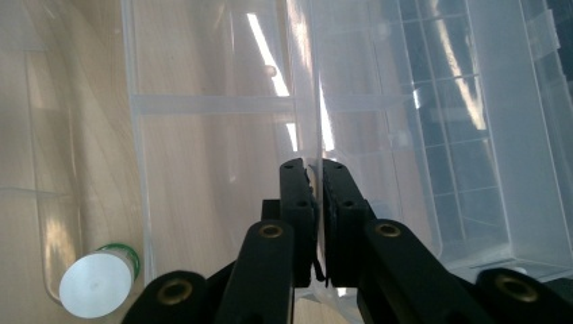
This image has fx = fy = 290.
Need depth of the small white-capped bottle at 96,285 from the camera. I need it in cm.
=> 19.3 cm
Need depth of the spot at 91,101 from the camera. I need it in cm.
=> 25.1 cm
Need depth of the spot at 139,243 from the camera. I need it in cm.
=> 25.1 cm
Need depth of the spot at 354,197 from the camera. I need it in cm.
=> 8.1 cm
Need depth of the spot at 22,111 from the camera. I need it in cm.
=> 23.1 cm
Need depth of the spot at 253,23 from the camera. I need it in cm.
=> 32.1 cm
